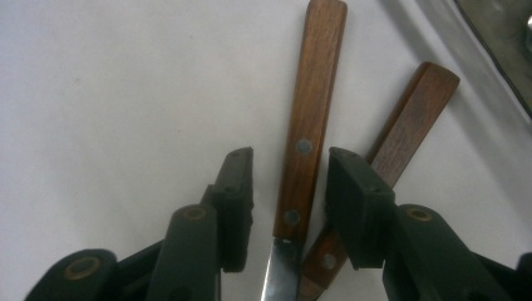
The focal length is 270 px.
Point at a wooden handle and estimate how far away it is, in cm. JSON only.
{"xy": [301, 119], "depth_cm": 10.8}
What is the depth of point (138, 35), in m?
0.125
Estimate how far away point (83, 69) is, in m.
0.126
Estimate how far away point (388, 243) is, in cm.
6.8
